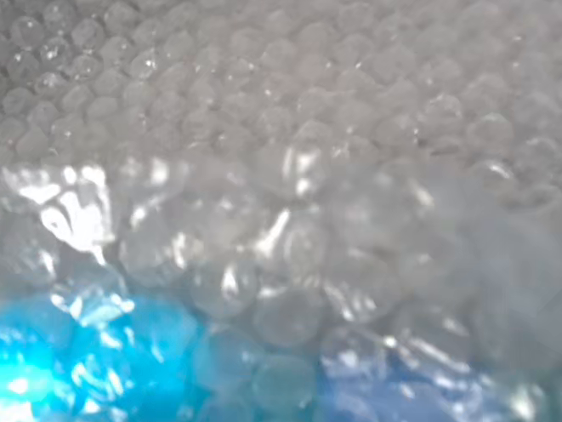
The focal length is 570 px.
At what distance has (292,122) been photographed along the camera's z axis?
14.3cm

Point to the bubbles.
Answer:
[74, 396]

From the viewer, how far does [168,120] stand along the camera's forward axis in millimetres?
144

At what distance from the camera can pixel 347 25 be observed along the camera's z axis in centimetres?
15.2

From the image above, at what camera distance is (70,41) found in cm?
14.9

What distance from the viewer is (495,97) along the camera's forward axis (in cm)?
14.5

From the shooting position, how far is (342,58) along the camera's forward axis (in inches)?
5.87

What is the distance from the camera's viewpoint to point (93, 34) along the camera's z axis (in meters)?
0.151
